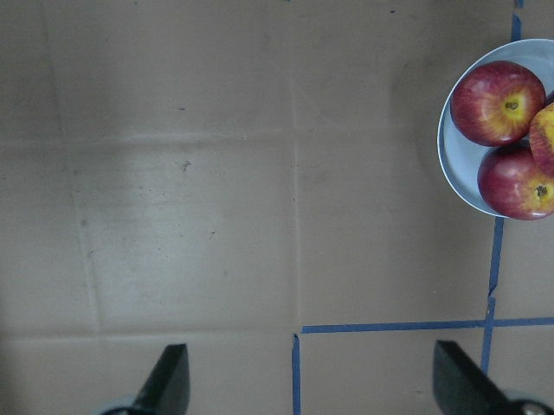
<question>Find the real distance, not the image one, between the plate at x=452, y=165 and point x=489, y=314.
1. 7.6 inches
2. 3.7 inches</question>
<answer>1. 7.6 inches</answer>
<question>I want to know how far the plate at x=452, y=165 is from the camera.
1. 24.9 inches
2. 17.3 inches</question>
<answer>2. 17.3 inches</answer>
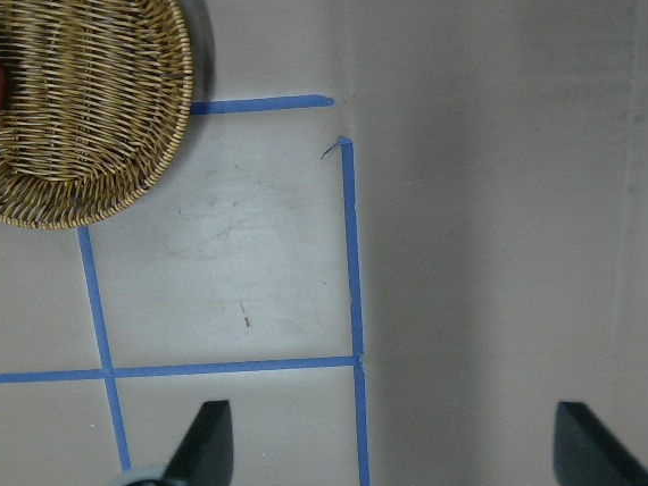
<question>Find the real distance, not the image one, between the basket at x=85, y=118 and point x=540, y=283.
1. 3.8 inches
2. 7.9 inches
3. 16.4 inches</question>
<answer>3. 16.4 inches</answer>
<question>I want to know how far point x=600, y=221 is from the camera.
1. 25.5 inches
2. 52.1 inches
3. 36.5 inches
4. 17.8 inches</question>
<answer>4. 17.8 inches</answer>
